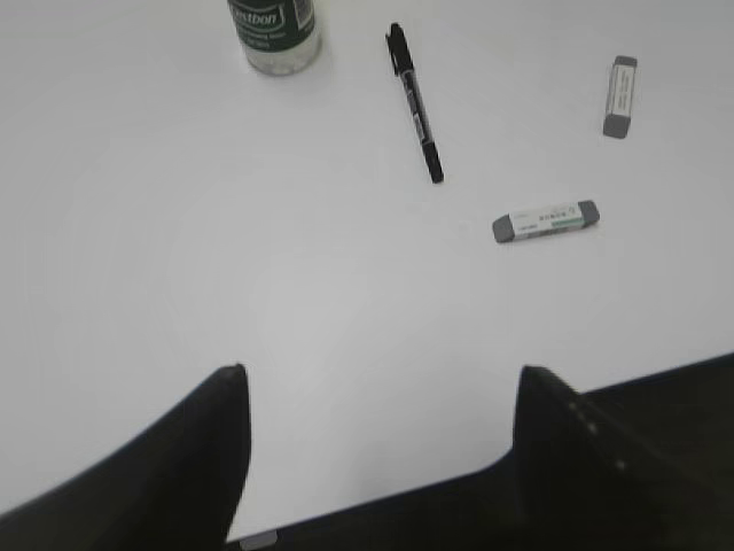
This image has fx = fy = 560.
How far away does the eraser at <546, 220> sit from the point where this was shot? The eraser at <546, 220> sits about 14.0 inches away.
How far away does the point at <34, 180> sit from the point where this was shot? The point at <34, 180> sits about 15.6 inches away.
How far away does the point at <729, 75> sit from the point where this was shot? The point at <729, 75> sits about 16.1 inches away.
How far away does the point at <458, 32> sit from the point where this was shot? The point at <458, 32> sits about 17.2 inches away.
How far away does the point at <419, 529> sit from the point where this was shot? The point at <419, 529> sits about 11.6 inches away.
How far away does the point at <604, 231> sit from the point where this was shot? The point at <604, 231> sits about 14.2 inches away.
